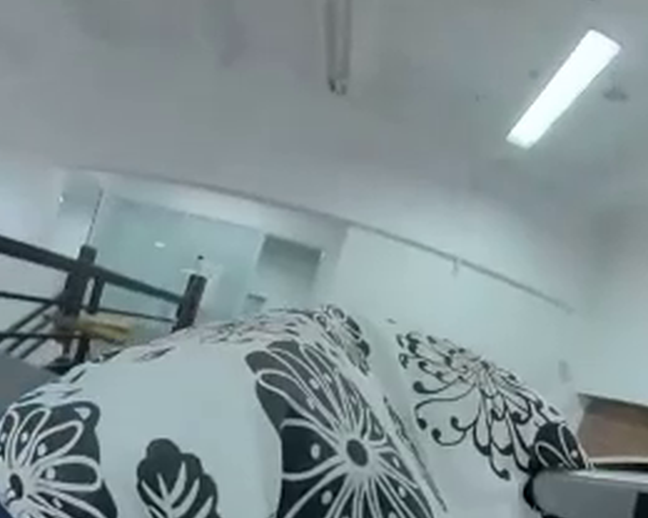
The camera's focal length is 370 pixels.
the surface at <492, 260> depth estimate ... 3.73 metres
the surface at <31, 282> depth (from camera) ... 2.98 metres
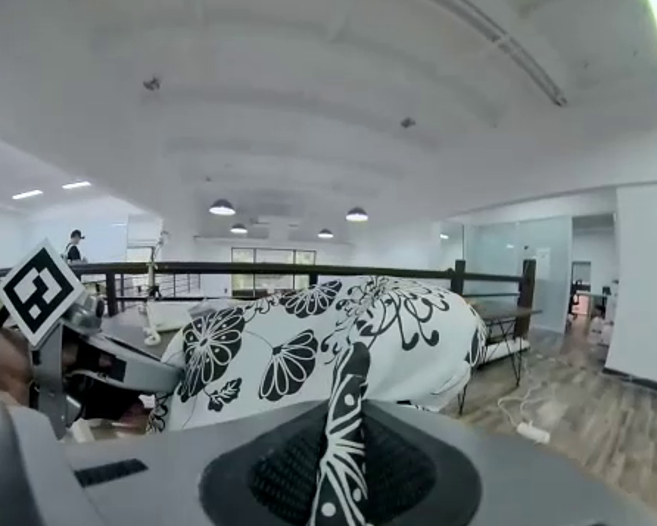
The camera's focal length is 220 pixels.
the surface at <177, 115> depth estimate ... 3.28 metres
the surface at <531, 404> depth (from camera) ... 1.16 metres
